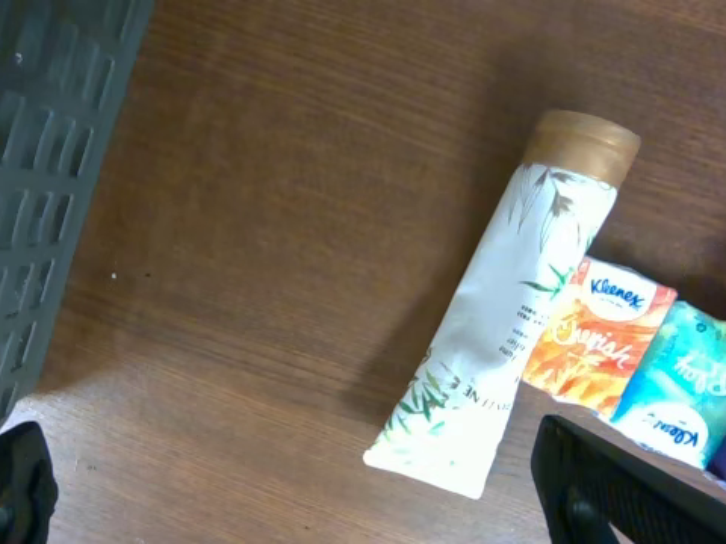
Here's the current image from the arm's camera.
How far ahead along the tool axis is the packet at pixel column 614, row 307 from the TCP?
About 151 millimeters, forward only.

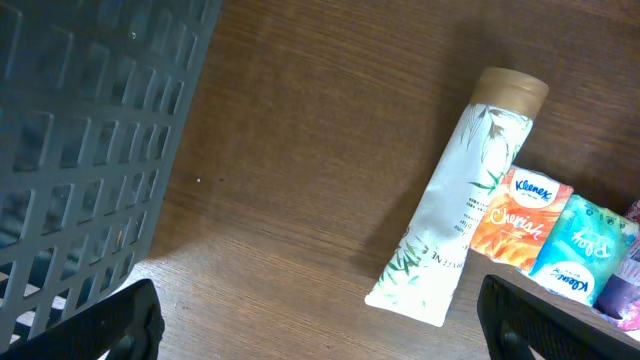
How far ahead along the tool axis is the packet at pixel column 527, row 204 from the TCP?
About 150 millimeters, forward only.

